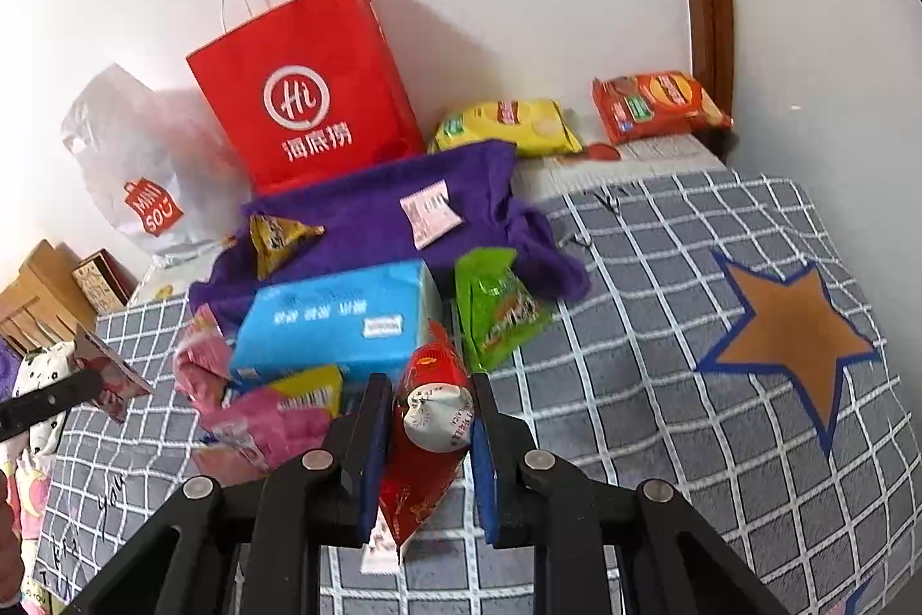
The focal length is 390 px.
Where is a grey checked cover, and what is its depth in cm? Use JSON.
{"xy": [606, 388], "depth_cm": 23.6}
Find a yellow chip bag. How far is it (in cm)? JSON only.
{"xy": [532, 123], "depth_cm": 45.3}
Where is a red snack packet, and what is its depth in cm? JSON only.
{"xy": [432, 416], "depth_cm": 9.6}
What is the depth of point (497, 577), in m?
0.173
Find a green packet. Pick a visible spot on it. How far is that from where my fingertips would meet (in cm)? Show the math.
Where the fingertips would meet: at (432, 394), depth ≈ 12.9 cm
Green packet: at (500, 313), depth ≈ 25.9 cm
Forward = object depth − fingertip depth = 25.9 − 12.9 = 13.0 cm
Right of the fingertips ≈ 4.6 cm
Down from the fingertips ≈ -1.8 cm
Distance = √(forward² + right² + down²) = √(13.0² + 4.6² + (-1.8)²) = 13.9 cm
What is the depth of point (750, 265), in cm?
26.0
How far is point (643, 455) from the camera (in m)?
0.194
